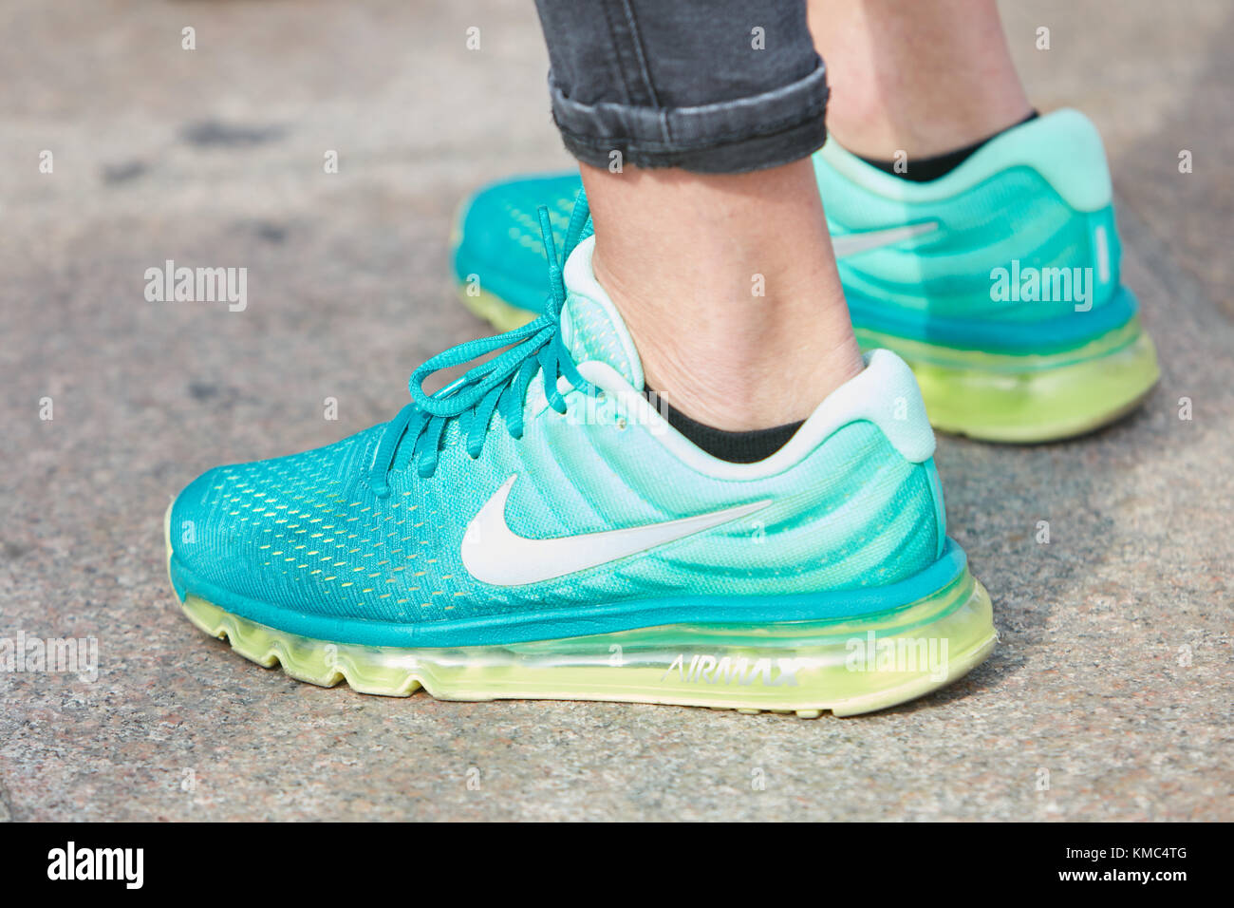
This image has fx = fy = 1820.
Checking: how far is the rubber outsole located at (661, 657) from my camera right now? Roughly is fine.
=> About 623 mm
Judge whether point (854, 778) lies more than 1000 mm away from the camera. Return a boolean.
=> False
Can you tell how far point (927, 729) is from the camera? Roughly is fine.
=> About 609 mm
Report the point-to-point distance between the rubber outsole located at (661, 657) and the white nike swoosh logo located at (568, 553). Roughly is fine.
=> About 48 mm
What's the depth of the black sock located at (938, 160) in this frame? Roughly is fine.
=> About 765 mm
is the camera less than 900 mm away from the rolled denim cuff
Return a boolean.
=> True
Camera-to-shoelace bow range? Roughly is fine.
=> About 646 mm
